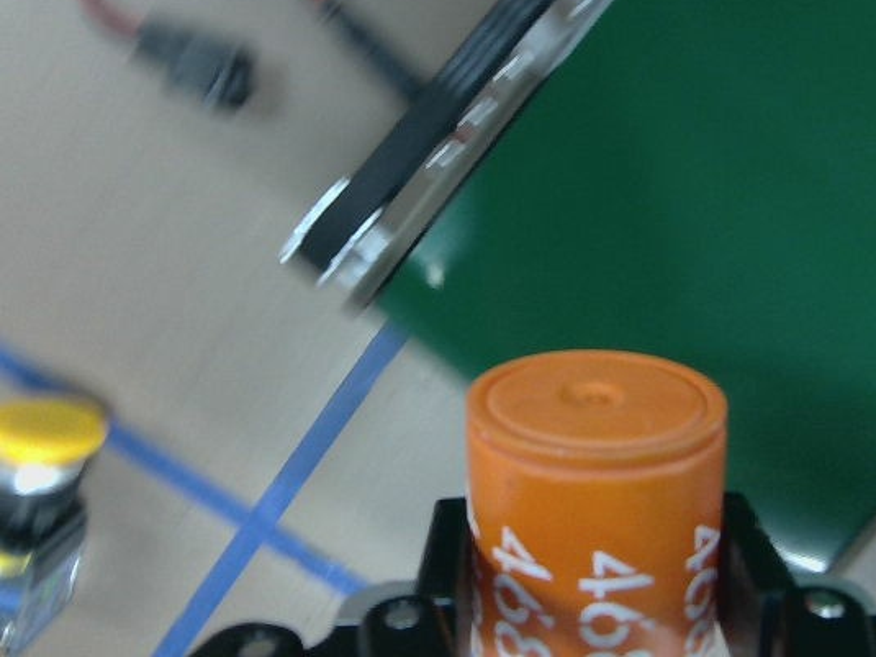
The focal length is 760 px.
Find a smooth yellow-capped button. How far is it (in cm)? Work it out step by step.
Position in the image: (45, 431)
Edge pixels: (54, 398), (54, 464)
Size in the image = 464 − 398 = 66 px
Physical size ≈ 2.4 cm
Distance from the camera = focal length × physical size ÷ size in the image = 760 × 2.4 ÷ 66 = 27.6 cm
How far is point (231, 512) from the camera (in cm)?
28.1
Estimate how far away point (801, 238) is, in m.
0.20
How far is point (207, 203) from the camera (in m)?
0.26
